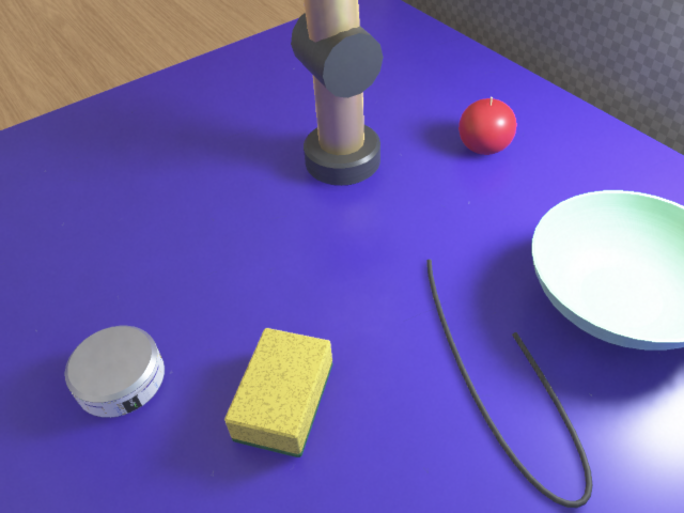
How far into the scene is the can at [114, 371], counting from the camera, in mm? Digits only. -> 588
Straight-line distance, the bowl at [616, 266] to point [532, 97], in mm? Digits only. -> 327
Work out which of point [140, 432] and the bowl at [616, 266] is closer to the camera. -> point [140, 432]
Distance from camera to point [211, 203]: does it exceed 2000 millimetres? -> No
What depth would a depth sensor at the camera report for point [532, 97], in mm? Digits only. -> 910
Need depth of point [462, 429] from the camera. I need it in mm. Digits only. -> 570
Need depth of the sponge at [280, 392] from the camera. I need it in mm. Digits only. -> 560
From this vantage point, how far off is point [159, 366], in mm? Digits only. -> 608
